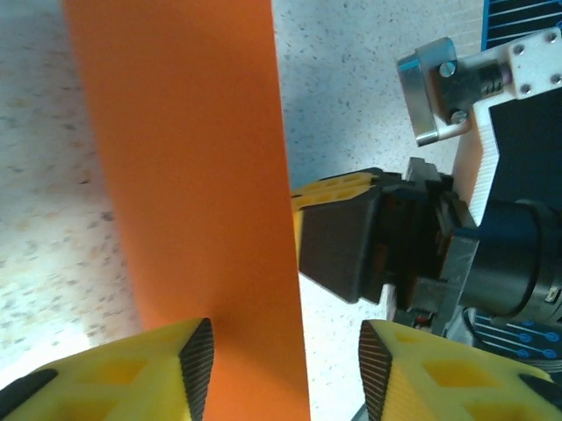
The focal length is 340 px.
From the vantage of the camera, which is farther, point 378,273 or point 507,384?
point 378,273

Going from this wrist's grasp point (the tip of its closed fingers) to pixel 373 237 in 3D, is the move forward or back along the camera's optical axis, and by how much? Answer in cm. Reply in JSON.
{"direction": "forward", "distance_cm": 7.1}

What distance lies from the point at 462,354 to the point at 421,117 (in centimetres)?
10.2

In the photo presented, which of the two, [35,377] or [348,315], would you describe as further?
[348,315]

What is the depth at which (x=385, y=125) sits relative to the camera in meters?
0.31

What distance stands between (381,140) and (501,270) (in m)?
0.18

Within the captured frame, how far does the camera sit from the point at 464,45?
1.479 ft

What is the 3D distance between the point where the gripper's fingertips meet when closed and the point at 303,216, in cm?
8.2

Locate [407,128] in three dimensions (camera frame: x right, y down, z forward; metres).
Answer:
(0.129, -0.083, 0.345)

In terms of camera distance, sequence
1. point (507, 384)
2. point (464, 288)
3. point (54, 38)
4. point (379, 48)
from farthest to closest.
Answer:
point (379, 48) > point (464, 288) > point (54, 38) > point (507, 384)

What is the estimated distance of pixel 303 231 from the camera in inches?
6.75

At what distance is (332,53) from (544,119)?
500mm

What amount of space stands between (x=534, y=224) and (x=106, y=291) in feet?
0.62

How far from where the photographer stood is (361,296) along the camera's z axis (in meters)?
0.18

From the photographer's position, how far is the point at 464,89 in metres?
0.13

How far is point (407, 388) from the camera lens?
6.4cm

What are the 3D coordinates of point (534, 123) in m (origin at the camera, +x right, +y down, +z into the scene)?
(0.417, -0.143, 0.556)

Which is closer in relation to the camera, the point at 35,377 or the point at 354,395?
the point at 35,377

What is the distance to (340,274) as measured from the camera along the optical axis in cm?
17.3

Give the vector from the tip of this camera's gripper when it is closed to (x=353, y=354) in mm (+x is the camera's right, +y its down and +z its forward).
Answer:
(65, 99, 219)

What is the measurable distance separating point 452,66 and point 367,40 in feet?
0.52

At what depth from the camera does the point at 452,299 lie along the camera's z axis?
0.14 m

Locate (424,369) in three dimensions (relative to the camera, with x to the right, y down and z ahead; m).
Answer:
(0.027, 0.030, 0.064)

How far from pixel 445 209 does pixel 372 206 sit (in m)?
0.03

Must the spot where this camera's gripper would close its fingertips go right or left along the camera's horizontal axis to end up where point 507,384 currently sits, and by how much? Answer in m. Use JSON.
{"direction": "right", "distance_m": 0.038}

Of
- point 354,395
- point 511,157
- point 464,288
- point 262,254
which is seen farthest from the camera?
point 511,157

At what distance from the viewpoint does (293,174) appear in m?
0.22
